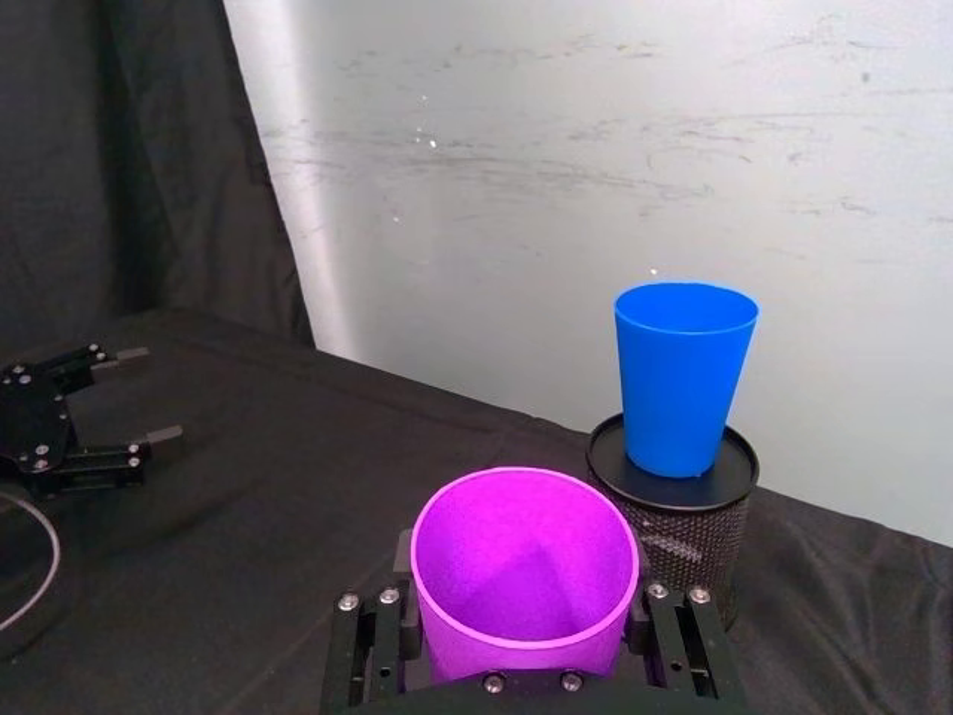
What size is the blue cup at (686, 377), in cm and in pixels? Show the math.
Physical span ≈ 9.5 cm
Endpoints: (686, 283), (686, 477)
Apparent span = 477 − 283 = 194 px
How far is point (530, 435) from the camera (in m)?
0.48
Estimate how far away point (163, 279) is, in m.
0.84
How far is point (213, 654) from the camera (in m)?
0.32
